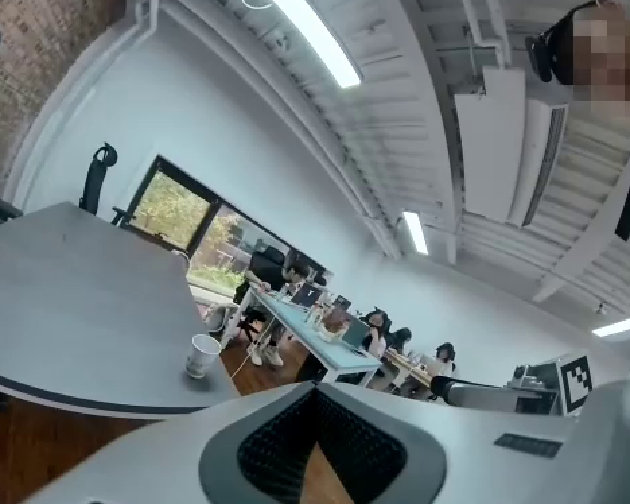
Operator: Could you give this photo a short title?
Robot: Tilted wide-angle view of a busy office
Operator: I'm trying to tell which is farther from the camera, the cup seen at <205, 355> or the surface at <467, 341>.
Robot: surface at <467, 341>
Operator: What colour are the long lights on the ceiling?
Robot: Bright white
Operator: I'd like the distance from the camera to the surface at <500, 355>. Give it in feet.
Robot: 7.4
Operator: what is distance between the surface at <403, 111> and the cup seen at <205, 355>
Give it in feet.
Robot: 7.6
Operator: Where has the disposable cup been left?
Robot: The cup is on the large grey table, near its edge.
